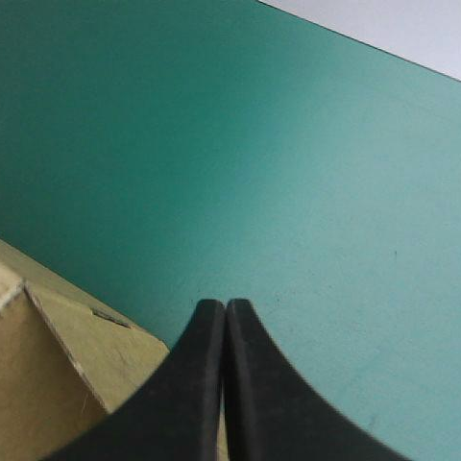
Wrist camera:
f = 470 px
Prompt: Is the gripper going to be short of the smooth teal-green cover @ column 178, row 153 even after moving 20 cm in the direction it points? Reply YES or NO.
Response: YES

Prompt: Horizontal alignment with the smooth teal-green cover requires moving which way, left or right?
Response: left

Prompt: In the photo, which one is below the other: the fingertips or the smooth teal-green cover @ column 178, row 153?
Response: the fingertips

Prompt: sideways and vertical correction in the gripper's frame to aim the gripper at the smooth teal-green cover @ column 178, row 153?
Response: left 4.6 cm; down 4.9 cm

